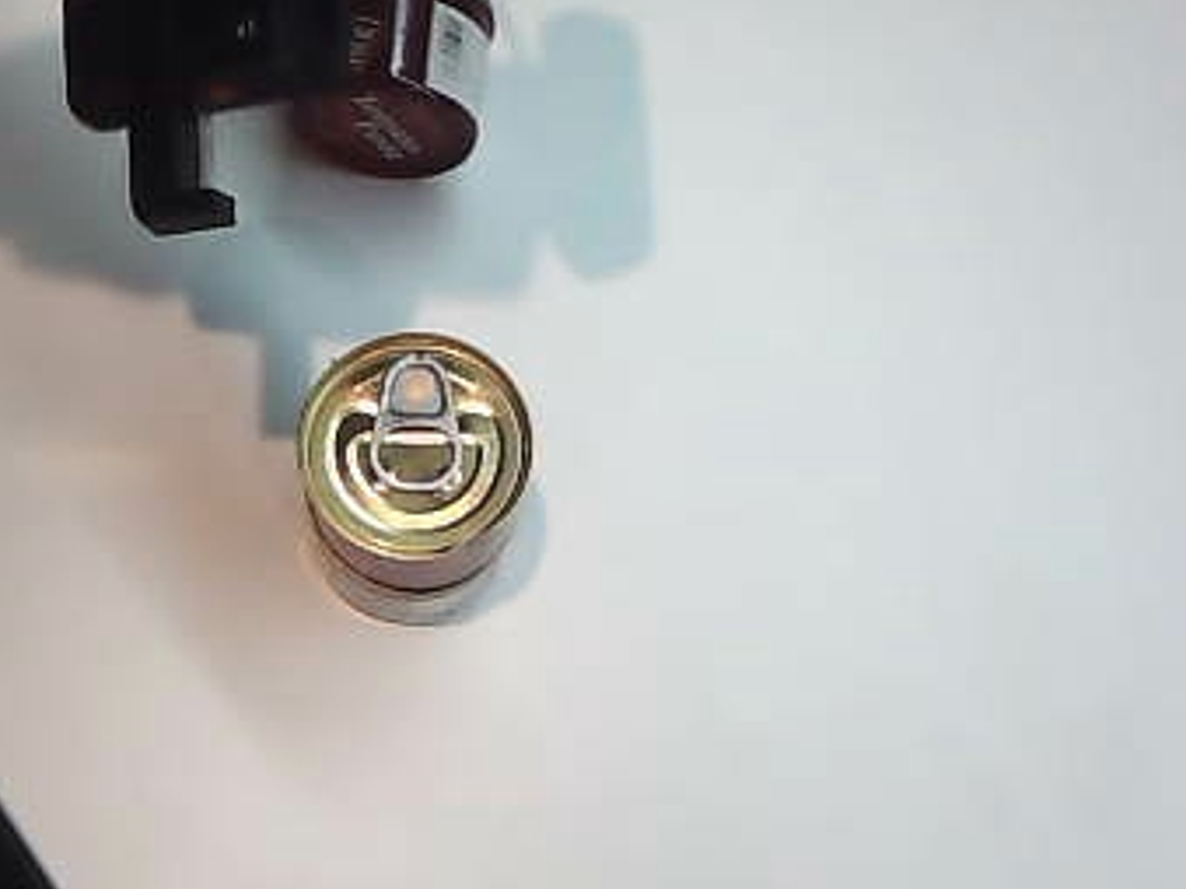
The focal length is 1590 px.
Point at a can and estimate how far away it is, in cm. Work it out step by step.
Location: (414, 425)
Edge pixels: (302, 477), (526, 477)
Apparent size = 526 − 302 = 224 px
True size ≈ 5.1 cm
Depth = focal length × true size / apparent size = 1590 × 5.1 / 224 = 36.2 cm
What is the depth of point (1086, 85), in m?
0.47
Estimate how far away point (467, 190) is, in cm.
45.9
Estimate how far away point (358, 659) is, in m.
0.42
